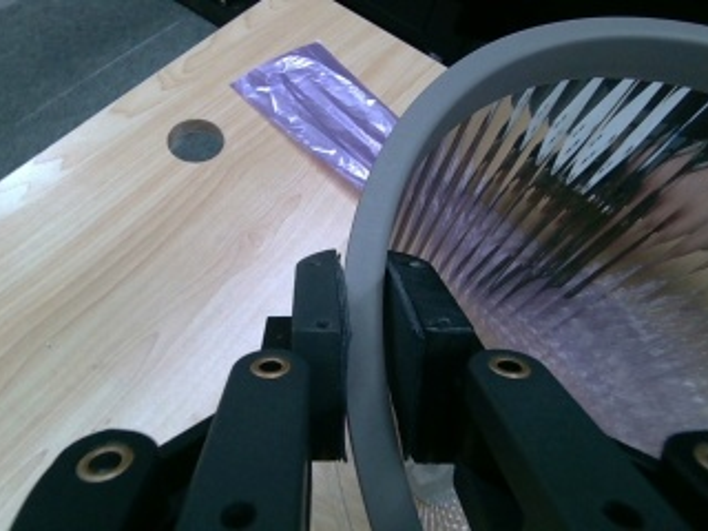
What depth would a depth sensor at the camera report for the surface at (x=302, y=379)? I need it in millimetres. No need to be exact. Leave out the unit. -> 68
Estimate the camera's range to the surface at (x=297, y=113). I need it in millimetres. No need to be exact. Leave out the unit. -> 443
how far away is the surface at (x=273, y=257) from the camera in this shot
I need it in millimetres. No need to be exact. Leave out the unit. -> 377
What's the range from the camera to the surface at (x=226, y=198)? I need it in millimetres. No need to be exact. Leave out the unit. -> 394
